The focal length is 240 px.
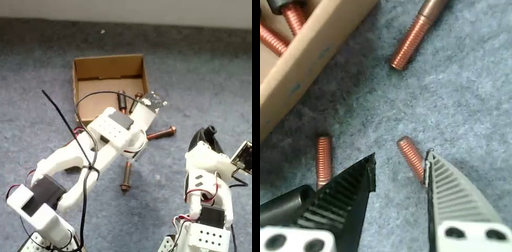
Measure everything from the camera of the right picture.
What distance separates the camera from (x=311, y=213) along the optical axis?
0.09 metres

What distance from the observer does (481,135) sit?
0.464ft

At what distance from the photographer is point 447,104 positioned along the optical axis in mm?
138

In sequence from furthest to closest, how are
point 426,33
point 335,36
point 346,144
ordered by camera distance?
point 346,144 → point 426,33 → point 335,36

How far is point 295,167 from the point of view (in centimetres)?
15.5

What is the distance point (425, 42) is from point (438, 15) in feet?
0.05

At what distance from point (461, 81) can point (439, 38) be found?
26 millimetres

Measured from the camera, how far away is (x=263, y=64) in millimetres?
135

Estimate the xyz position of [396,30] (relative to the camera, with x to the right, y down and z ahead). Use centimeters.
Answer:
(0.6, -5.2, 12.9)

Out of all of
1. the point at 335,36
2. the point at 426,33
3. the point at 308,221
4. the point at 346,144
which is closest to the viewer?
the point at 308,221

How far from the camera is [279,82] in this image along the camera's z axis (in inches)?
3.56

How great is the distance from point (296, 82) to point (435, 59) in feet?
0.24

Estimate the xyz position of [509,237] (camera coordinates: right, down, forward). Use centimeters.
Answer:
(3.6, 3.2, 6.9)

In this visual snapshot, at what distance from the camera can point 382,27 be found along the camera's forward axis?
12.9 cm

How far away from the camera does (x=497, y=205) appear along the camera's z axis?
154 mm

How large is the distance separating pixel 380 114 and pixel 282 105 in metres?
0.05

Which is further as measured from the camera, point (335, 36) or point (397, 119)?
point (397, 119)

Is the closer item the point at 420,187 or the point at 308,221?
the point at 308,221

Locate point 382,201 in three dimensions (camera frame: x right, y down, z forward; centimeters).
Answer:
(-0.2, 5.1, 15.9)

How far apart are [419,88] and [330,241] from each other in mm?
93

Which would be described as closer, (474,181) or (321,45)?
(321,45)

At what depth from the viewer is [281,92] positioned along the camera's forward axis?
0.10m

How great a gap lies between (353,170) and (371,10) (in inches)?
3.34
